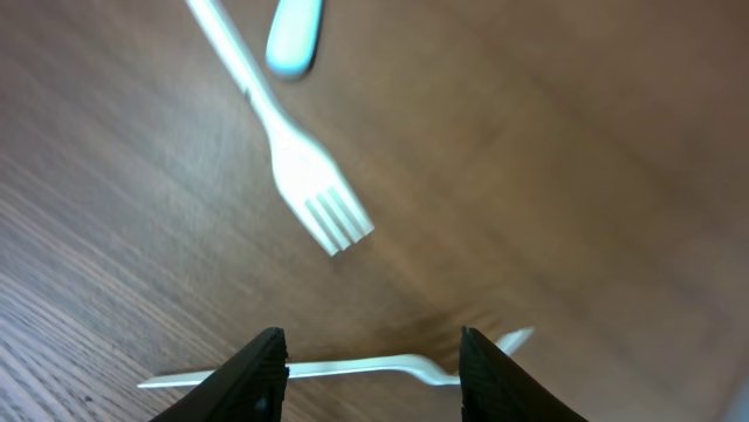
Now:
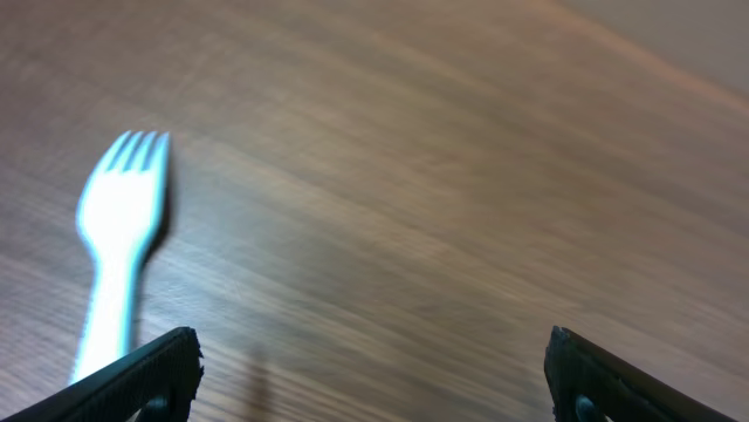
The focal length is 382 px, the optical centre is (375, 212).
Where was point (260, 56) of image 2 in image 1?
out of view
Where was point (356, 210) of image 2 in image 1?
out of view
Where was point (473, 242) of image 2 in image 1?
out of view
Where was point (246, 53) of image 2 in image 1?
out of view
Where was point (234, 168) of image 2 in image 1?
out of view
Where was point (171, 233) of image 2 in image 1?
out of view
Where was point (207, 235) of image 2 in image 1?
out of view
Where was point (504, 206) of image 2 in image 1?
out of view
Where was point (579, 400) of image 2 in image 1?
on the gripper
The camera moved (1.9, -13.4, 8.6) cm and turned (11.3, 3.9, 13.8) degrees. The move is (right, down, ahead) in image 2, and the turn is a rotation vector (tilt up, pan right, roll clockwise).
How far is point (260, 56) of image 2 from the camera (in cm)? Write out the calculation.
Match in image 1: out of view, so can't triangulate
Estimated depth ≈ 18.4 cm
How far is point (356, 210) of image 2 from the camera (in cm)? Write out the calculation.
Match in image 1: out of view, so can't triangulate
Estimated depth ≈ 16.4 cm
